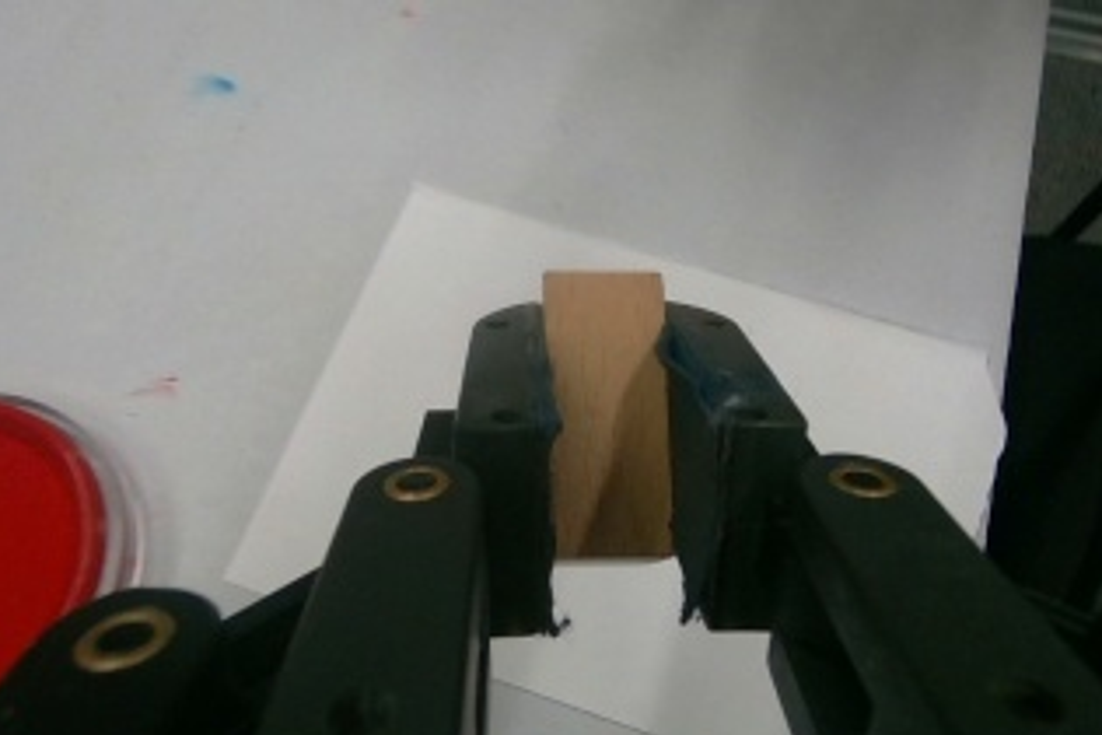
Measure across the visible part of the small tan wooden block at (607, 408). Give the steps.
Actual size ≈ 3.6 cm
Edges: (602, 276), (614, 559)
Size in pixels = √((614 - 602)² + (559 - 276)²) = 283 px
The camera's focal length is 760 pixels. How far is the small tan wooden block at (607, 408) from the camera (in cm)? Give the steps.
Distance from the camera = focal length · actual size / size in pixels = 760 · 3.6 / 283 = 9.7 cm
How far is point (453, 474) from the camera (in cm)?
7.8
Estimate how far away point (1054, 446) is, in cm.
25.6
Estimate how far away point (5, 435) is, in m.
0.169
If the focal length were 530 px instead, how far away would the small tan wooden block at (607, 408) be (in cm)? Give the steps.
Distance from the camera = focal length · actual size / size in pixels = 530 · 3.6 / 283 = 6.7 cm
